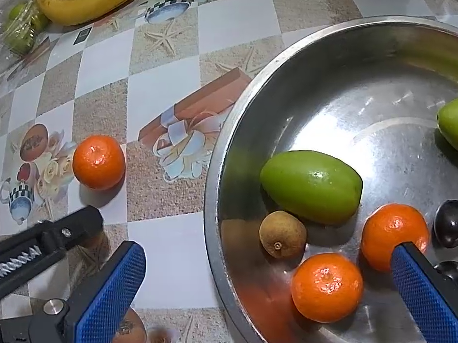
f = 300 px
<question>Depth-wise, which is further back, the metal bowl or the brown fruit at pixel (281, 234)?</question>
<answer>the metal bowl</answer>
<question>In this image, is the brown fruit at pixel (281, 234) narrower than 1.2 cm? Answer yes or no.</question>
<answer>no</answer>
